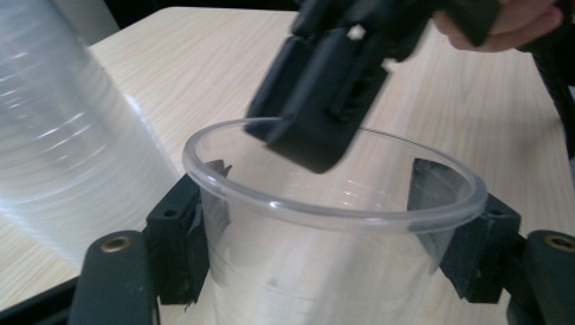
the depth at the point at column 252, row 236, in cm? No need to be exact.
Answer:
Roughly 6 cm.
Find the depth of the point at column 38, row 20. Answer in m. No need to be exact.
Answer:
I'd say 0.10 m.
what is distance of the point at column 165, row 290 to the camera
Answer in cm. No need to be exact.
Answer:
Its depth is about 7 cm.
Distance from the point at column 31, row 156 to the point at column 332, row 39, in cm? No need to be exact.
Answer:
I'd say 11 cm.
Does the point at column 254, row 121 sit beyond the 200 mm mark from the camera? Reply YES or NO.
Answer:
NO.
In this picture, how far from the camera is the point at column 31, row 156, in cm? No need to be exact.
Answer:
11 cm.
